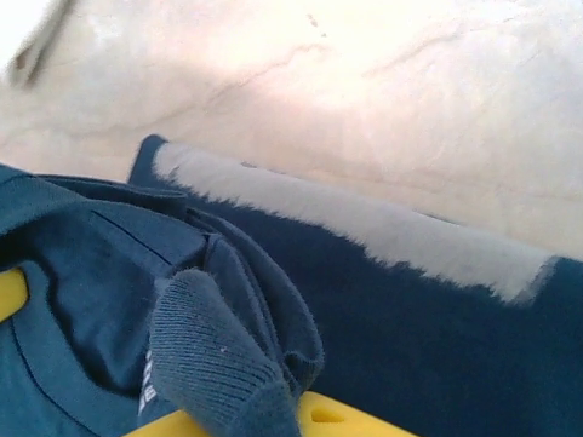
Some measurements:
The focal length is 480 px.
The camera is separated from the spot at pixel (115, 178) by 27.1 cm.
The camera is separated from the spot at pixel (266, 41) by 24.0 cm.
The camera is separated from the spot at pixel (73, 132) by 29.9 cm.
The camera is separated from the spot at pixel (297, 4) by 23.5 cm.
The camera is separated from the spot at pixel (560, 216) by 16.4 cm.
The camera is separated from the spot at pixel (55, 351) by 17.5 cm.
